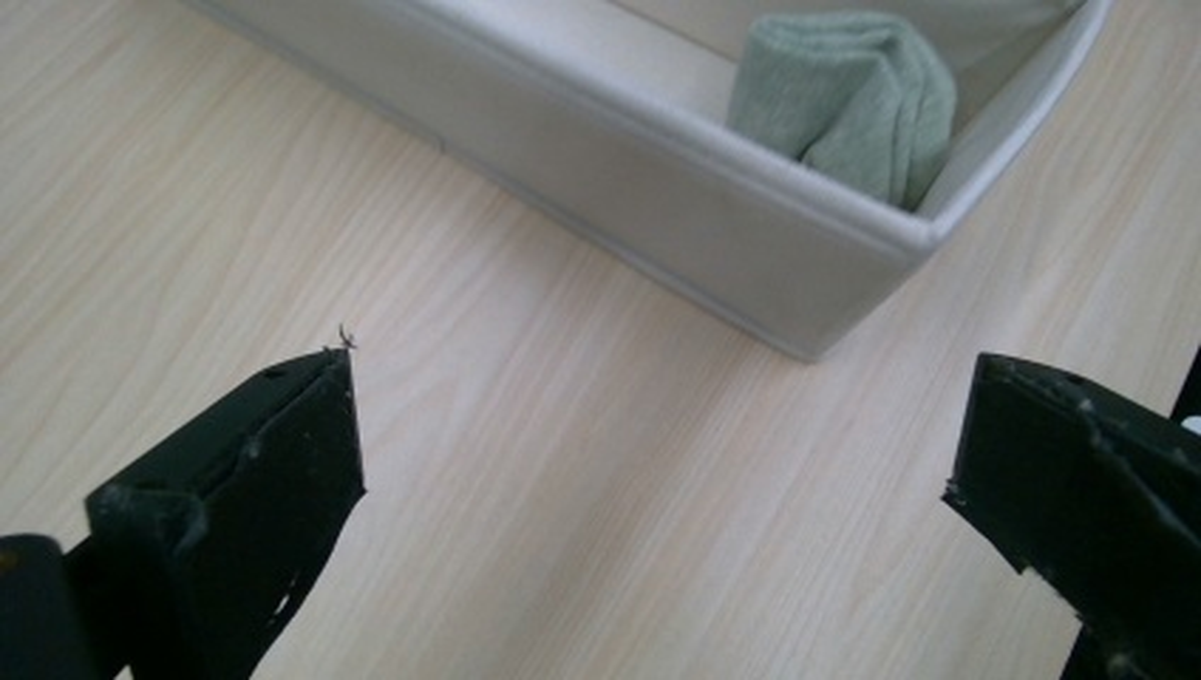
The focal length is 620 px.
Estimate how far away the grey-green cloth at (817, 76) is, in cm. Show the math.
Actual span ≈ 6.7 cm
Edges: (745, 44), (949, 136)
Apparent span = √((949 − 745)² + (136 − 44)²) = 224 px
Depth = focal length × actual span ÷ apparent span = 620 × 6.7 ÷ 224 = 18.5 cm
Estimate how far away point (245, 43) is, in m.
0.30
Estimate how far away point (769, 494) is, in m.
0.23
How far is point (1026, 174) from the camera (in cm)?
26.3
